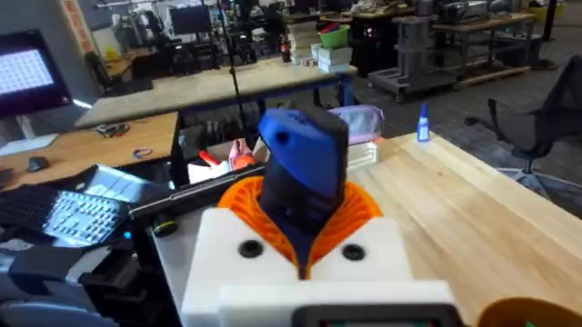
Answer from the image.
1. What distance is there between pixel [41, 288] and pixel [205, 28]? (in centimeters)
376.3
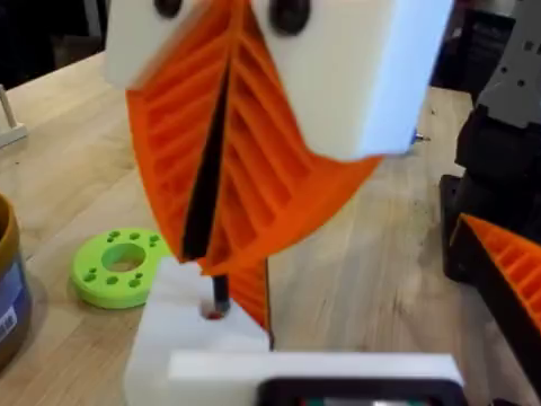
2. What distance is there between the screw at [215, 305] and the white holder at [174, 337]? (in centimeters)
4.4
